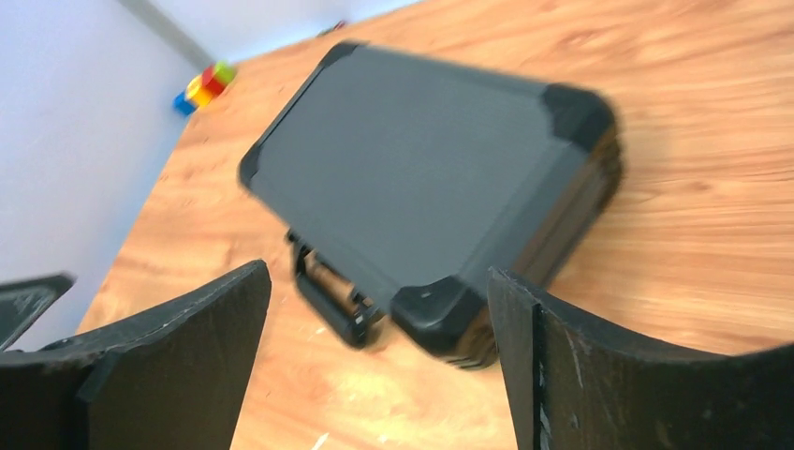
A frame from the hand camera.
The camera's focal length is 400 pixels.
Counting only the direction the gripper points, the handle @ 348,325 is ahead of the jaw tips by 8.0 centimeters.
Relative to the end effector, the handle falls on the left.
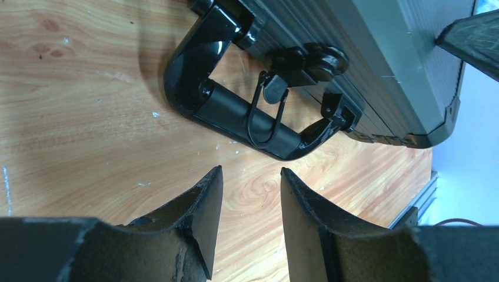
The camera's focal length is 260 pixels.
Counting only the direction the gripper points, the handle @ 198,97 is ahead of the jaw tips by 2.5 centimeters.
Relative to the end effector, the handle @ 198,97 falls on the left.
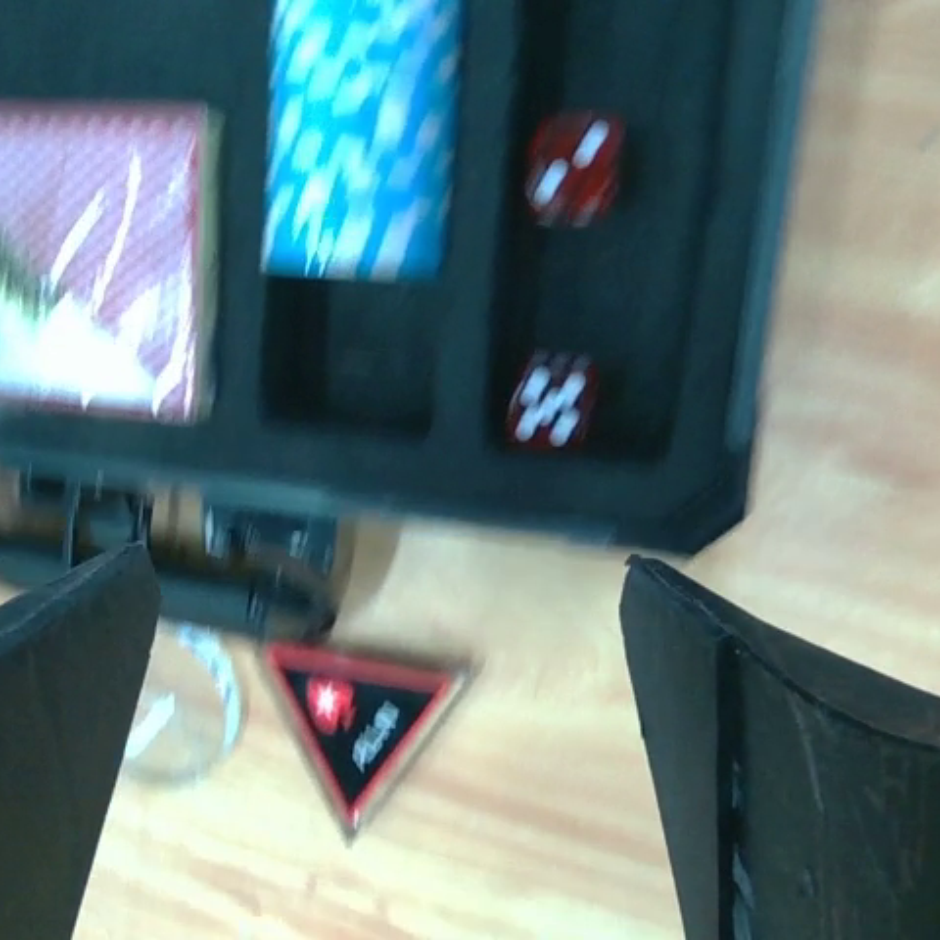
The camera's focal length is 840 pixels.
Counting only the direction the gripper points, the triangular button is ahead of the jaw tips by 2.4 centimeters.
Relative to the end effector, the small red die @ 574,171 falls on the right.
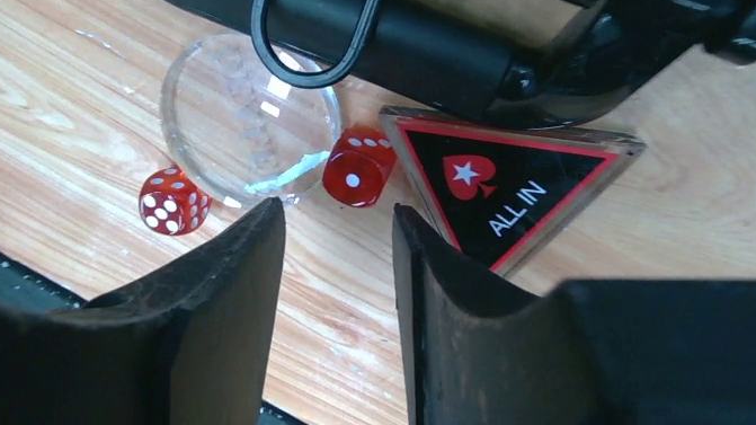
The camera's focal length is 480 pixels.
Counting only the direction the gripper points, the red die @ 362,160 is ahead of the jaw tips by 0.5 centimeters.
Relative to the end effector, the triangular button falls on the right.
